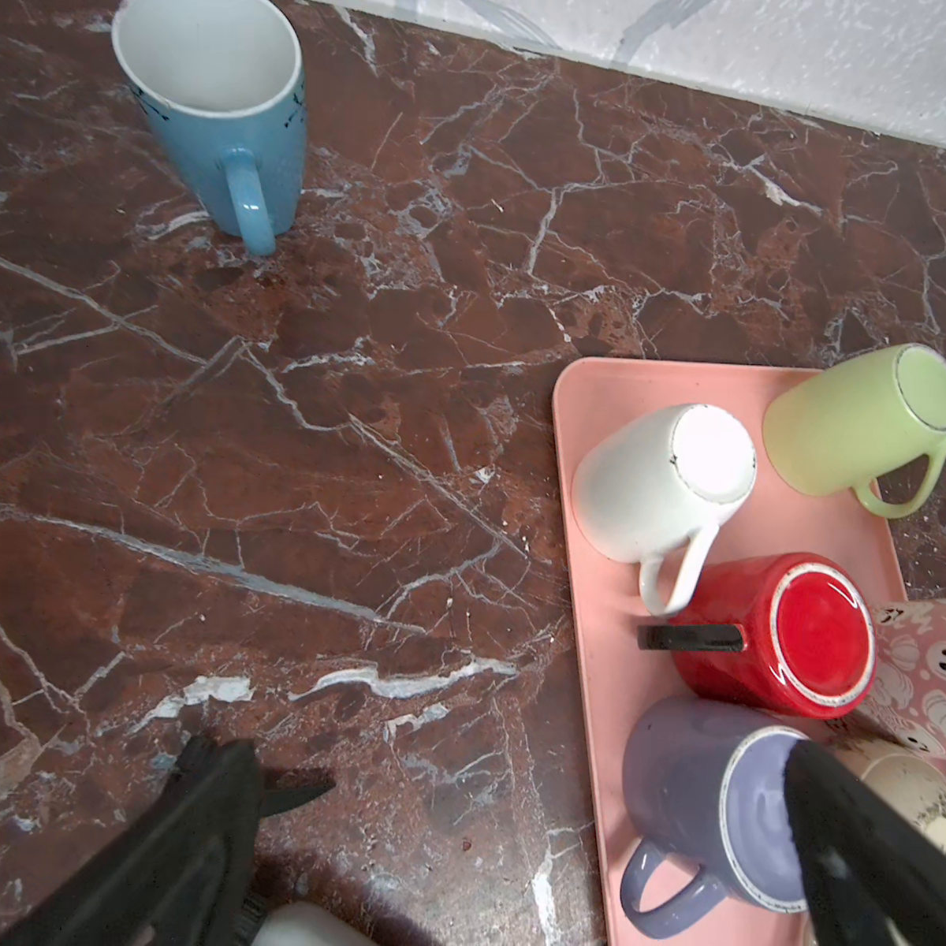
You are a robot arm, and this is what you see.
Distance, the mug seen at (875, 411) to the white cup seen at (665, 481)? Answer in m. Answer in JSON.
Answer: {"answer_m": 0.17}
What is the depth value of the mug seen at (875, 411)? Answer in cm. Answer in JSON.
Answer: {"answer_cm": 34}
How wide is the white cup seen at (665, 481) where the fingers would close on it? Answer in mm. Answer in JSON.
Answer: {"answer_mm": 77}
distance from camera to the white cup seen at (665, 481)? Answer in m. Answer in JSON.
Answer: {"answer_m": 0.28}
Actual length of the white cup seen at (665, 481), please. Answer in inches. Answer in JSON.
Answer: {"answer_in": 4}
